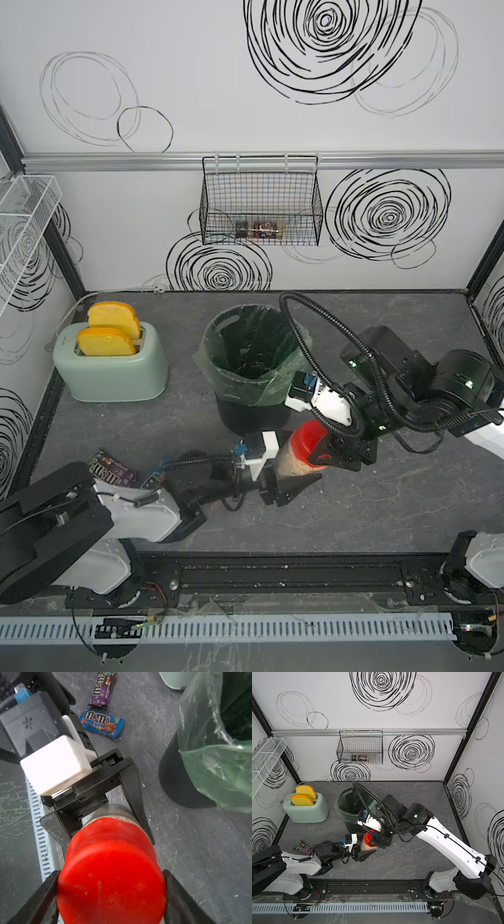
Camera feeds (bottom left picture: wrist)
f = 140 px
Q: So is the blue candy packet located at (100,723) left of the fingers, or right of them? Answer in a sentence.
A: To line up with the blue candy packet located at (100,723), the gripper must shift left.
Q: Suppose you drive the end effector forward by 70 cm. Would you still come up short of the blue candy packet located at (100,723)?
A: no
